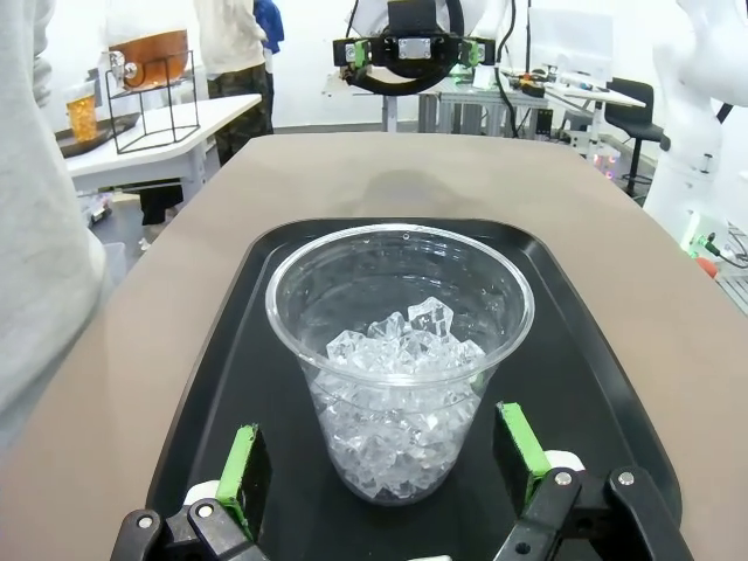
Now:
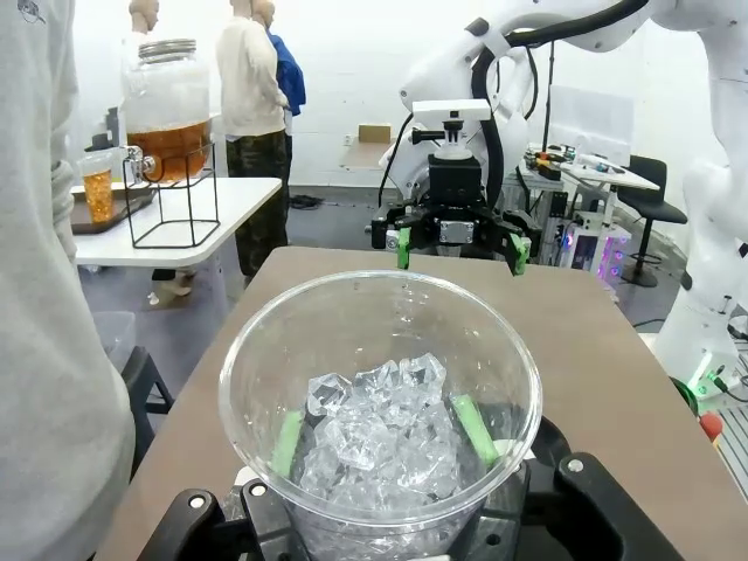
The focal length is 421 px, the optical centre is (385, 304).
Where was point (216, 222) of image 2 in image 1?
[197, 126]
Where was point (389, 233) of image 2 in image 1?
[348, 46]
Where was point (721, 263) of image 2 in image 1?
[699, 124]
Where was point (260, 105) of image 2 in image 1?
[238, 42]
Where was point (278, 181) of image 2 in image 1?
[258, 96]
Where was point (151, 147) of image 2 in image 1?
[132, 54]
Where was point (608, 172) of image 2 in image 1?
[592, 90]
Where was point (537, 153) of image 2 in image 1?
[520, 75]
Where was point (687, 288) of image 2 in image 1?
[666, 149]
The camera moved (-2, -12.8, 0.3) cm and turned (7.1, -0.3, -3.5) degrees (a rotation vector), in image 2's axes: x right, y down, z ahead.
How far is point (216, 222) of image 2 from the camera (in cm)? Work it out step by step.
Same point in image 1: (197, 126)
Lens distortion: too large to triangulate
Estimated depth: about 78.8 cm
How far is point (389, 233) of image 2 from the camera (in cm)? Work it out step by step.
Same point in image 1: (348, 46)
Lens distortion: too large to triangulate
Estimated depth: about 34.9 cm
